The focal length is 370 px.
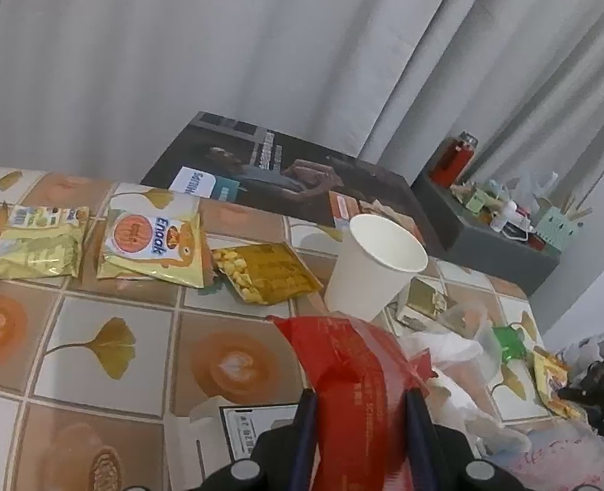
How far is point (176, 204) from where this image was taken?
1.232 ft

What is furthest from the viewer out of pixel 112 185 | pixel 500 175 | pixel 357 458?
pixel 500 175

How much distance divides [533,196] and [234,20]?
1094 mm

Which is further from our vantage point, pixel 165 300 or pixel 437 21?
pixel 437 21

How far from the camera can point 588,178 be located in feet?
3.750

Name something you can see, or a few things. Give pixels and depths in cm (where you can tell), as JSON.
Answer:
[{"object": "crumpled clear bag", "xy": [565, 461]}, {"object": "red plastic wrapper", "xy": [350, 354], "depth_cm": 11.2}, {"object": "tiled table", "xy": [57, 378], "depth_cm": 19.2}, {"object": "white paper cup", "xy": [374, 270], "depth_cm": 28.6}]

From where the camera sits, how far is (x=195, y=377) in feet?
0.767

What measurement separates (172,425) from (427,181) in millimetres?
1053

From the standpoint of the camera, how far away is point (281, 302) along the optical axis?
32.3 cm

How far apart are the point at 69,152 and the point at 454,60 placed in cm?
107.9

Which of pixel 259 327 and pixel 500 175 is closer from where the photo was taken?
pixel 259 327

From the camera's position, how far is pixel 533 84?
39.50 inches

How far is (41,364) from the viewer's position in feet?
0.633

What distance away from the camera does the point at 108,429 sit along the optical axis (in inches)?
7.10

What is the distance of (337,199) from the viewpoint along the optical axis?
0.671 meters

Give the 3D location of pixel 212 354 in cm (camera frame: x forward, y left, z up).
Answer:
(25.5, 6.7, -7.7)

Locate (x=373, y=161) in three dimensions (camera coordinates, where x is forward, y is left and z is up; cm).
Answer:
(97.5, -18.8, 23.4)

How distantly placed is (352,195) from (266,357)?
0.491 meters
